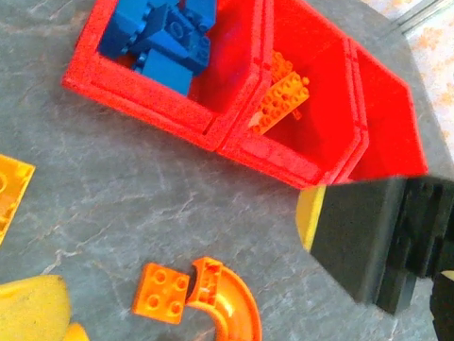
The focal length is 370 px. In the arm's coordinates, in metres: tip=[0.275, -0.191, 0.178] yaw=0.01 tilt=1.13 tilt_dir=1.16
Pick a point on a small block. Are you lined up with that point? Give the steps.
Small block: at (159, 298)
Spot straight below the gripper: (56, 332)
Error right in the image ≈ 0.054 m
Error up in the image ≈ 0.022 m
Image right, in the arm's axes = (cos(yaw), sin(yaw)) = (cos(0.01), sin(0.01)) = (1.000, 0.010)
Image up, in the arm's axes = (-sin(yaw), cos(yaw)) = (-0.010, 1.000)
Move = error right × image right + error up × image up = 0.054 × (1.000, 0.010) + 0.022 × (-0.010, 1.000) = (0.054, 0.023) m
New position = tip + move = (0.275, -0.191) + (0.054, 0.023) = (0.329, -0.168) m
Length of the move = √(0.054² + 0.023²) = 0.059 m
Lined up (within 0.02 m)? 0.059 ≥ 0.02, so no
